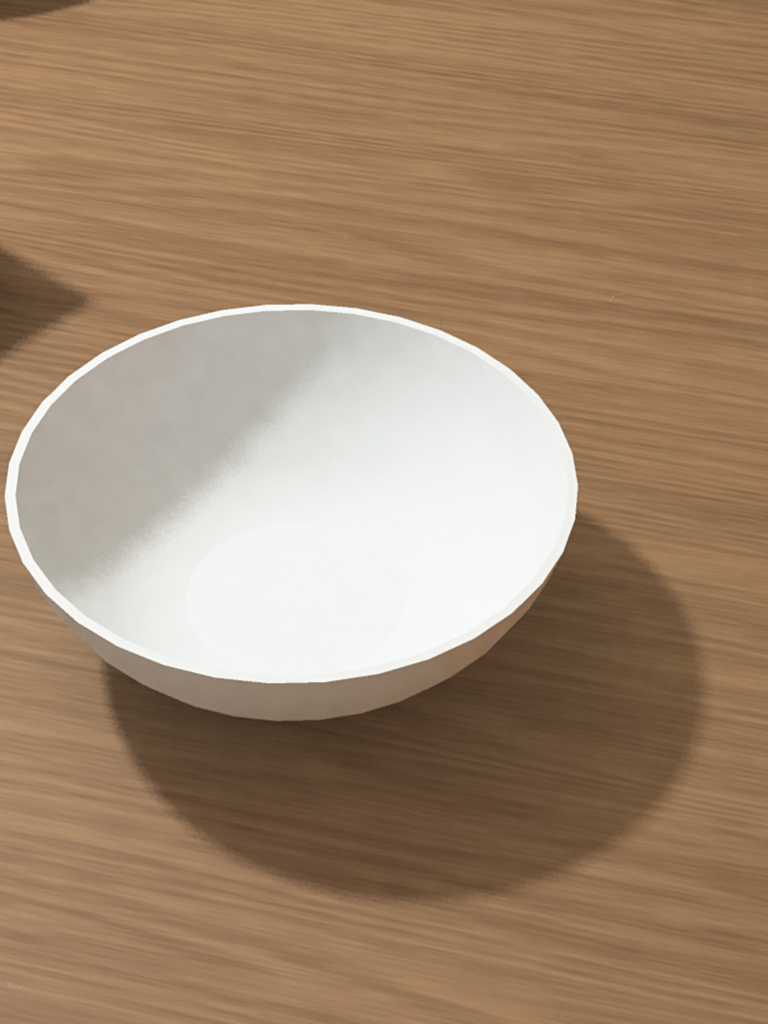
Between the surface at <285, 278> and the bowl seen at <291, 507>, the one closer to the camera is the bowl seen at <291, 507>.
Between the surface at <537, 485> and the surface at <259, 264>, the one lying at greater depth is the surface at <259, 264>.
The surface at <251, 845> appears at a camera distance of 59.4 centimeters.
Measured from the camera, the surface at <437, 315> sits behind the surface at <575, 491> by 15.8 centimeters.
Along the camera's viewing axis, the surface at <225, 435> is 69.6 centimeters out.
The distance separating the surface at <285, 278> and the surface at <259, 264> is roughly 1.4 centimeters.
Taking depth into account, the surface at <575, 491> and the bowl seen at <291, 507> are 11.3 centimeters apart.
